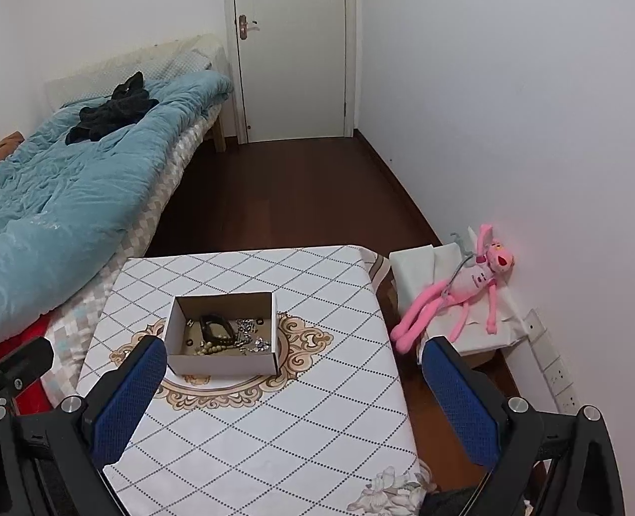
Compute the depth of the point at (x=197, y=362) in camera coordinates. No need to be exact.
Approx. 418 mm
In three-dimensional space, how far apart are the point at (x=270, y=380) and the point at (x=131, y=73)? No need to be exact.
Approx. 2186 mm
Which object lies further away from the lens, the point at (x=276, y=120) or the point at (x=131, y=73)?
The point at (x=276, y=120)
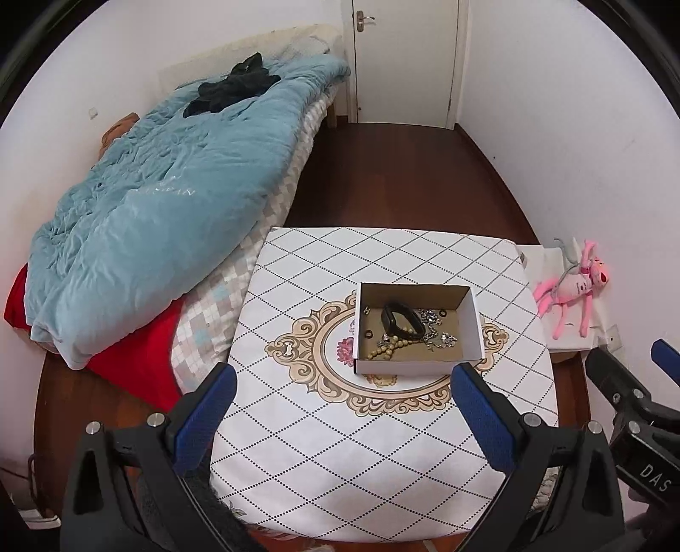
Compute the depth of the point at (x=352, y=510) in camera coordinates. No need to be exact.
Approx. 257 mm
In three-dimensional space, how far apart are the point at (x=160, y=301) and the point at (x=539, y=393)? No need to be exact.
Approx. 642 mm
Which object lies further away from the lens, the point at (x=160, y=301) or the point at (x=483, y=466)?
The point at (x=160, y=301)
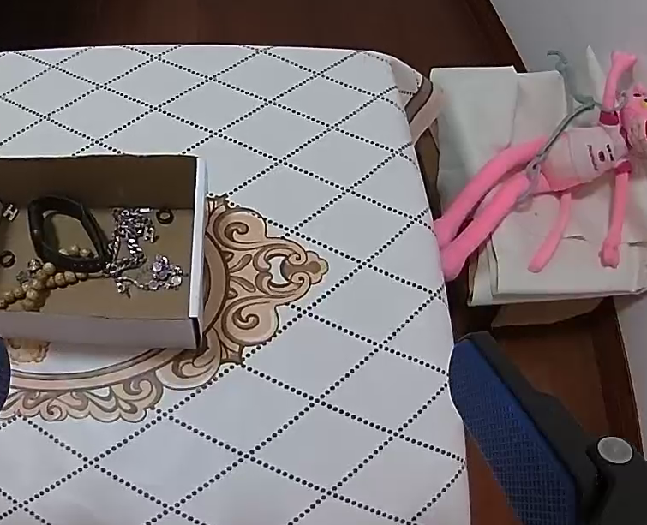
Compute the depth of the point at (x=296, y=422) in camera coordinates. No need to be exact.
Approx. 356 mm
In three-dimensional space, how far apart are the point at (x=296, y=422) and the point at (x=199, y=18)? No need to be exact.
Approx. 1044 mm
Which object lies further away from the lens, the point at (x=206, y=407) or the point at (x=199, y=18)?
The point at (x=199, y=18)
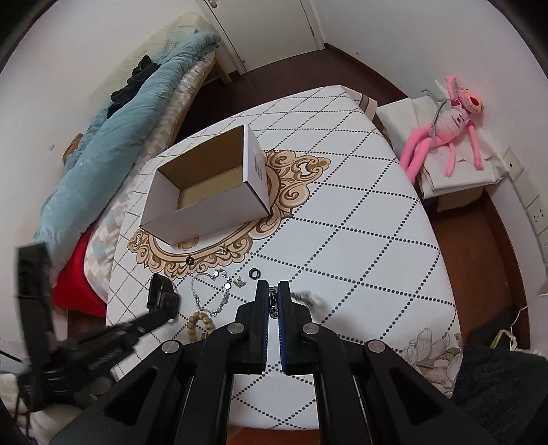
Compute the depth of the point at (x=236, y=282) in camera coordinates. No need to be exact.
Approx. 245 mm
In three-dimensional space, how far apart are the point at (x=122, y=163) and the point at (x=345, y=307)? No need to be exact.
Approx. 618 mm
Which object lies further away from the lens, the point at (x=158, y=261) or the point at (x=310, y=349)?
The point at (x=158, y=261)
